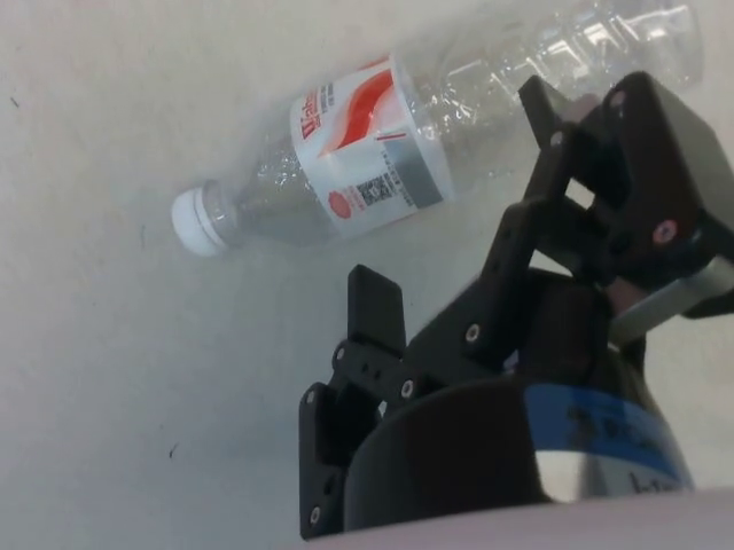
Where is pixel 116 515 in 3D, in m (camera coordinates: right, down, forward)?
(-0.184, 0.166, 0.512)

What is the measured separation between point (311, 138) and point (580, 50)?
10.4 centimetres

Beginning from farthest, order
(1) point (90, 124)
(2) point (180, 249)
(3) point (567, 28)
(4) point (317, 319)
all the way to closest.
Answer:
(4) point (317, 319) > (2) point (180, 249) > (1) point (90, 124) > (3) point (567, 28)

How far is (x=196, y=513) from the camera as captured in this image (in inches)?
20.19

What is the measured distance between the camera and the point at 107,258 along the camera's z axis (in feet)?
1.220

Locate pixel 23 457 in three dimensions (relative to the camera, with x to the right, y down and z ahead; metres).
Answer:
(-0.231, 0.114, 0.470)

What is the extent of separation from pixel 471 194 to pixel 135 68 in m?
0.168

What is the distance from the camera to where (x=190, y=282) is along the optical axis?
0.383 meters

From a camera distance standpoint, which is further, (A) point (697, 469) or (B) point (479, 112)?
(A) point (697, 469)

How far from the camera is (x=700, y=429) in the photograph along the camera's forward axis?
0.468 metres

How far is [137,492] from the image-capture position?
49.5cm

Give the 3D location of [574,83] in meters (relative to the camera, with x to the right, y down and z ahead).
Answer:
(0.074, -0.074, 0.255)

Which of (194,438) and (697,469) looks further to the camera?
(697,469)

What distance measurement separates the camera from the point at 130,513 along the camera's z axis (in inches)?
20.12

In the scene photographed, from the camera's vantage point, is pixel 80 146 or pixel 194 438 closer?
pixel 80 146

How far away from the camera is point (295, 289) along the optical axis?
388 millimetres

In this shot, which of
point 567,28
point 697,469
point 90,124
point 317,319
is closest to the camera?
point 567,28

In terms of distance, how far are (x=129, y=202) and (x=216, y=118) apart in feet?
0.218

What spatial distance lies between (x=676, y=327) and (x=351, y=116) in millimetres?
250

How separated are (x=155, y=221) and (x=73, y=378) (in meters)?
0.131

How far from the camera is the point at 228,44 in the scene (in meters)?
0.304

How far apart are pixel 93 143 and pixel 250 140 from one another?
74mm

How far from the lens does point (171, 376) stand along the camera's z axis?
42.7cm
